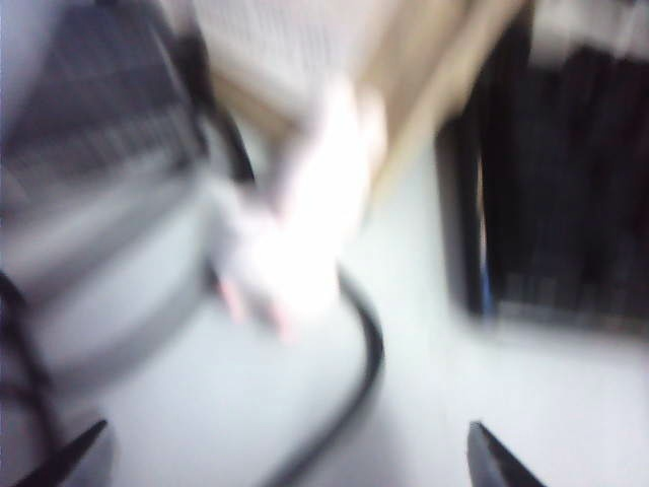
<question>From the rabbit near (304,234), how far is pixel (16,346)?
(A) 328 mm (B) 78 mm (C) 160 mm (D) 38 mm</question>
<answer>B</answer>
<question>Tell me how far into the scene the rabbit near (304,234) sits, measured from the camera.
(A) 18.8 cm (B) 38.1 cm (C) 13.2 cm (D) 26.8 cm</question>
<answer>C</answer>
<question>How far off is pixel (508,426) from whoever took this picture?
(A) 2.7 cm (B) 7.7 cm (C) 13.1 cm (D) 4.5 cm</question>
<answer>C</answer>
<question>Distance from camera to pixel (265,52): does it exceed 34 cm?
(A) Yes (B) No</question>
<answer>B</answer>
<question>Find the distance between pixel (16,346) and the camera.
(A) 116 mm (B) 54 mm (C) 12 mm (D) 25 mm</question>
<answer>A</answer>
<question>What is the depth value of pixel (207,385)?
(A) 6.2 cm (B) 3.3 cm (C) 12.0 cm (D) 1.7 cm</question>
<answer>C</answer>
